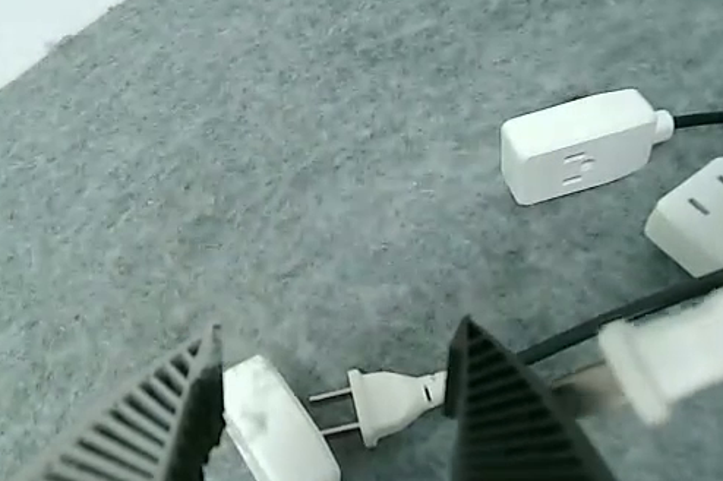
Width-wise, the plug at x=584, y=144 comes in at 3.2 cm.
